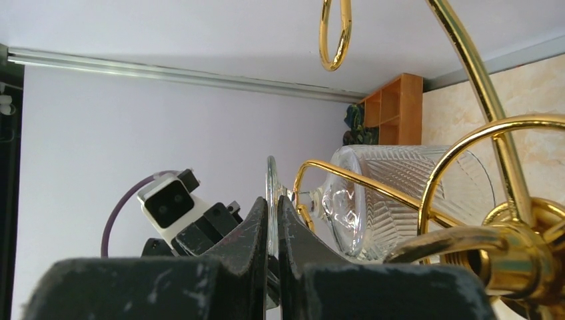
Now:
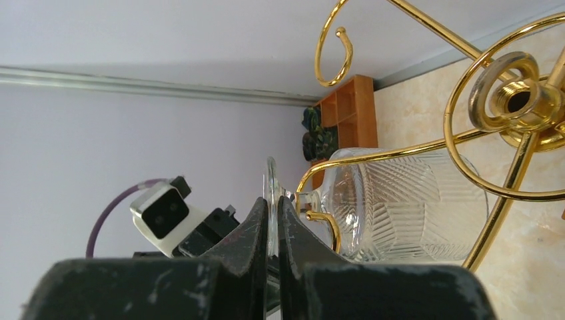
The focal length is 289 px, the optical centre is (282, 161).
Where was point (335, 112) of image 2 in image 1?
[379, 112]
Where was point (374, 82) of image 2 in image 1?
[425, 82]
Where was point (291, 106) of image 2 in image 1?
[334, 102]
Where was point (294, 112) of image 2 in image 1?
[337, 108]
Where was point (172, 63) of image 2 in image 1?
[213, 55]
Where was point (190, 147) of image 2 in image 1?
[229, 137]
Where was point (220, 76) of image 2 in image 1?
[260, 69]
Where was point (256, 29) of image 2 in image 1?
[290, 24]
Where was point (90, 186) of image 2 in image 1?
[138, 167]
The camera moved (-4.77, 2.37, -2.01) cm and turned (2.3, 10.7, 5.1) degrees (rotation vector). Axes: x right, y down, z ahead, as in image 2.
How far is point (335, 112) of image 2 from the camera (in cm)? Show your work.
Match in image 1: (379, 112)
Lens distortion: small
Corrected for the turn = (379, 112) rotated by (-2.3, -10.7, -5.1) degrees = (318, 120)
Shift in x = 318 − 335 = -17 px
Pixels from centre = 318 − 282 = 36 px
Depth = (focal length × move right − pixels from centre × move ahead) ÷ shift = (289 × (-4.77) − 36 × (-2.01)) ÷ (-17) = (-1378.53 − (-72.36)) ÷ (-17) = -1306.17 ÷ (-17) = 76.8 cm
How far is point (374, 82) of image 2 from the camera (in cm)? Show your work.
Match in image 1: (425, 82)
Lens distortion: small
Corrected for the turn = (425, 82) rotated by (-2.3, -10.7, -5.1) degrees = (356, 90)
Shift in x = 356 − 374 = -18 px
Pixels from centre = 356 − 282 = 74 px
Depth = (focal length × move right − pixels from centre × move ahead) ÷ shift = (289 × (-4.77) − 74 × (-2.01)) ÷ (-18) = (-1378.53 − (-148.74)) ÷ (-18) = -1229.79 ÷ (-18) = 68.3 cm
